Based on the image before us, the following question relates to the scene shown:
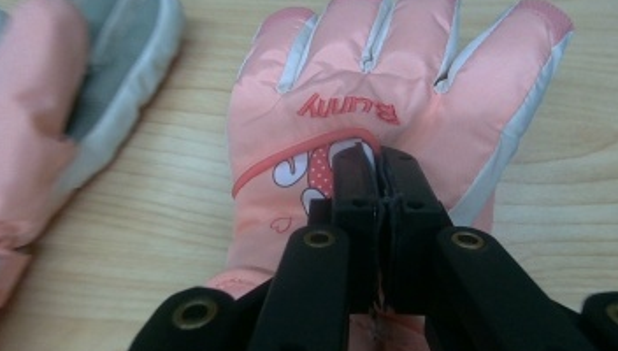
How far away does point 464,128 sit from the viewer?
11.8 centimetres

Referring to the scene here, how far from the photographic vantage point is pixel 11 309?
0.164 m

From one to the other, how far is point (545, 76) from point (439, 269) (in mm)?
94

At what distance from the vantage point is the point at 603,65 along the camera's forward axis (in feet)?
0.629

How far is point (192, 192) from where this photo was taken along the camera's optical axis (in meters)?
0.180

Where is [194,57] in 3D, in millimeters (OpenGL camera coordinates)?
(-64, 67, -216)

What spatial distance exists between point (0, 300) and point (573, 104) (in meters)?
0.268

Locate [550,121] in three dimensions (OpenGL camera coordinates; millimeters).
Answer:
(120, 27, -180)

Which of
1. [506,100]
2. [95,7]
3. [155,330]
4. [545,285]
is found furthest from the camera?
[95,7]

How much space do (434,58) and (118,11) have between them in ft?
0.532

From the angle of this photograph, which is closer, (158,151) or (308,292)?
(308,292)

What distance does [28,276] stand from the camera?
0.557ft

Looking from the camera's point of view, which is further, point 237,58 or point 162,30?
point 237,58

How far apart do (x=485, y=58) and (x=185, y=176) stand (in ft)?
0.453

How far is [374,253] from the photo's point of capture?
0.080 meters

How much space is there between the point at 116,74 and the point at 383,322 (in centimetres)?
16.6

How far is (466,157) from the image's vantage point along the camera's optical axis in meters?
0.116

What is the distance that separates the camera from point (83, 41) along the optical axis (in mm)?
173

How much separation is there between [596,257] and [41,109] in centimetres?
23.1

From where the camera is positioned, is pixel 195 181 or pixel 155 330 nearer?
pixel 155 330

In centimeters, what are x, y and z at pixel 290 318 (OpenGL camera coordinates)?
(-0.2, -2.0, -5.4)

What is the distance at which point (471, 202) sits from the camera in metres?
0.115

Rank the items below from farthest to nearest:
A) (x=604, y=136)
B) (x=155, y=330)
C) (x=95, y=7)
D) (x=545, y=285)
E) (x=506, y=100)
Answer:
(x=95, y=7) → (x=604, y=136) → (x=545, y=285) → (x=506, y=100) → (x=155, y=330)
